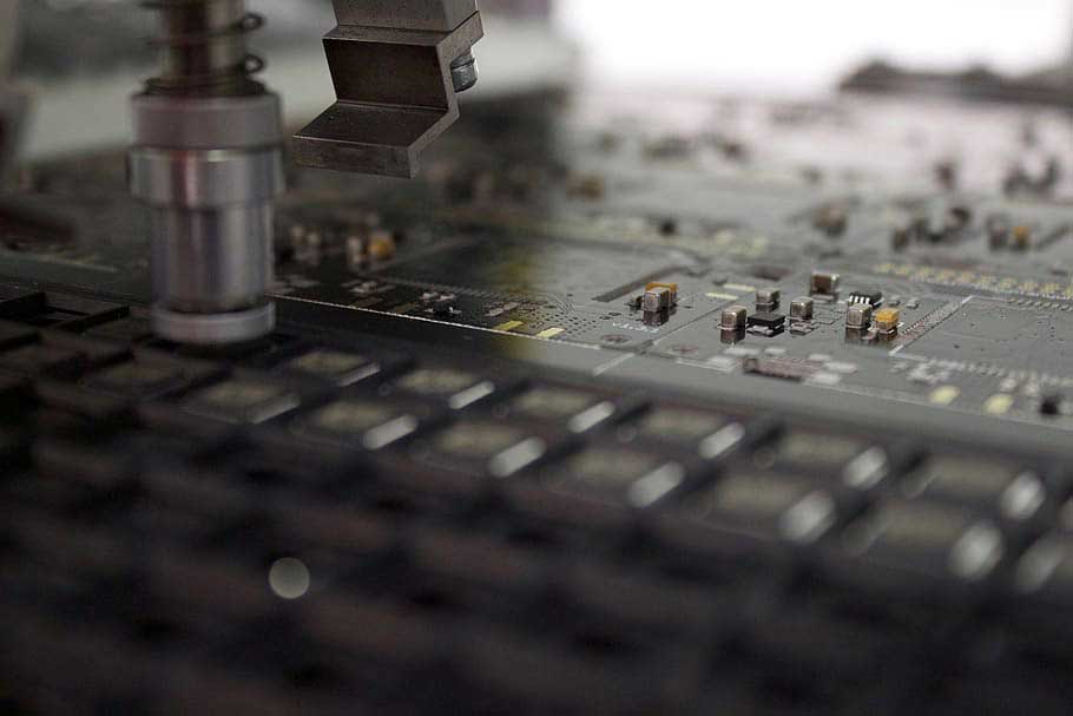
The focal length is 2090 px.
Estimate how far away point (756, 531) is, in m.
0.18
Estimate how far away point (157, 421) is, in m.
0.21
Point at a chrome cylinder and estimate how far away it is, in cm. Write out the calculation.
Pixel: (210, 212)
Edge pixels: (205, 102), (215, 342)
Size in the image = sqrt((215 - 205)**2 + (342 - 102)**2) = 240 px
True size ~ 2.5 cm
Depth = focal length * true size / size in the image = 2090 * 2.5 / 240 = 21.8 cm
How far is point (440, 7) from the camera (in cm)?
22.1
